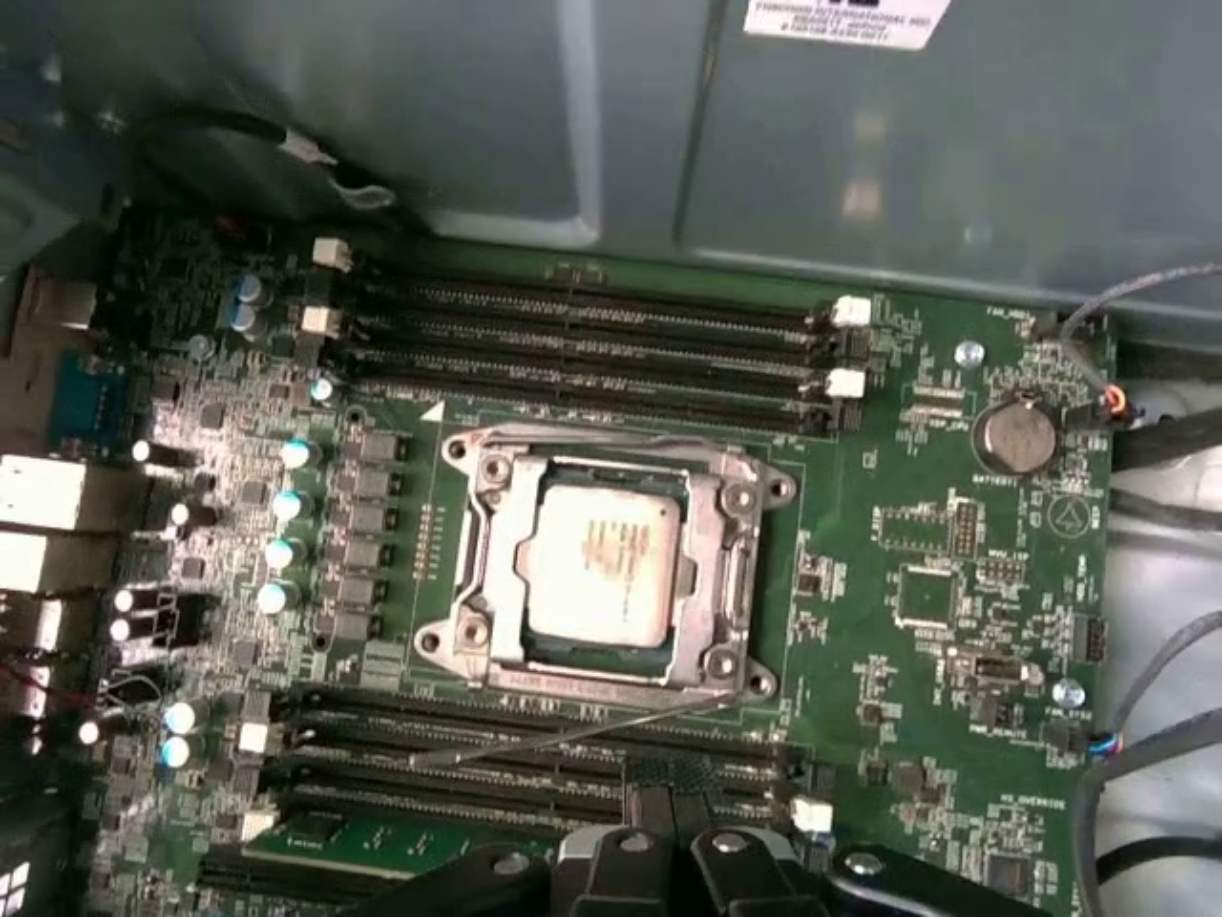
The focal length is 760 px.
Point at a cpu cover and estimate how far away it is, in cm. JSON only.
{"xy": [724, 553], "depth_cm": 21.1}
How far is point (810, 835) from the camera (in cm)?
19.7
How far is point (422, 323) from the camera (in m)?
0.225
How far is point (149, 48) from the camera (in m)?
0.155
